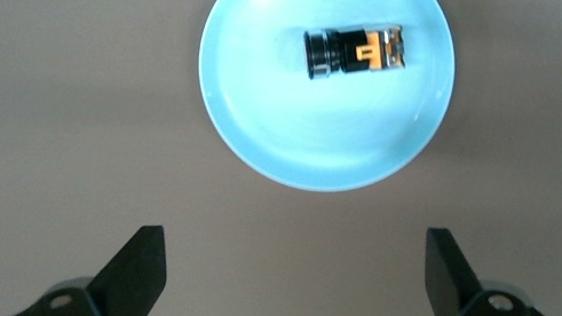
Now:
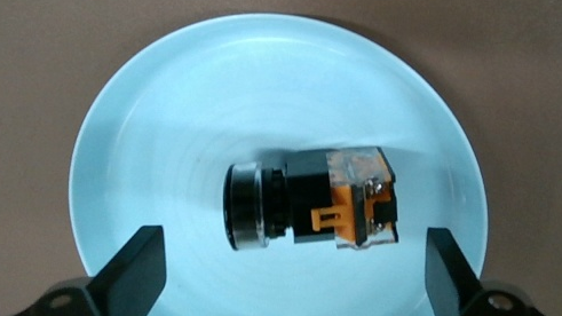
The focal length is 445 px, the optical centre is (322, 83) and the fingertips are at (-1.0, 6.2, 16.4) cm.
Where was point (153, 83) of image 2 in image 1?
out of view
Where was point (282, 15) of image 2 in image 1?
out of view
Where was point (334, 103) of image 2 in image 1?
out of view
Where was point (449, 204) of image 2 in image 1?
[430, 53]
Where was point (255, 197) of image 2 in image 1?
[324, 46]
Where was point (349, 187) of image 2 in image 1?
[377, 33]
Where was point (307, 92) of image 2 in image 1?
out of view
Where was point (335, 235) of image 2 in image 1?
[370, 64]
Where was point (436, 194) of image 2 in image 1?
[423, 48]
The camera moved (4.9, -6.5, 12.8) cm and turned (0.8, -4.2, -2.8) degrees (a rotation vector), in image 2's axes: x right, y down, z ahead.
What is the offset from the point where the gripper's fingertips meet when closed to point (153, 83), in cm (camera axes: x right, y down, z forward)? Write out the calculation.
Match in image 1: out of view, so can't triangulate
Estimated depth ~ 19.4 cm
Right of the camera = (x - centre x) * depth / focal length = (153 - 322) * 19.4 / 445 = -7.4 cm
Down from the camera = (y - centre y) * depth / focal length = (83 - 83) * 19.4 / 445 = 0.0 cm
From the fingertips = (right, down, depth) - fingertips = (-7.4, 0.0, 19.4) - (-1.0, 6.2, 16.4) = (-6.4, -6.2, 3.0) cm
Would the fingertips close on that exact spot? no
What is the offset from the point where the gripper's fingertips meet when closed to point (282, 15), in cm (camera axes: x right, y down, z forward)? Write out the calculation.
Match in image 1: out of view, so can't triangulate
Estimated depth ~ 17.4 cm
Right of the camera = (x - centre x) * depth / focal length = (282 - 322) * 17.4 / 445 = -1.6 cm
Down from the camera = (y - centre y) * depth / focal length = (15 - 83) * 17.4 / 445 = -2.7 cm
From the fingertips = (right, down, depth) - fingertips = (-1.6, -2.7, 17.4) - (-1.0, 6.2, 16.4) = (-0.6, -8.9, 1.0) cm
Would the fingertips close on that exact spot? no
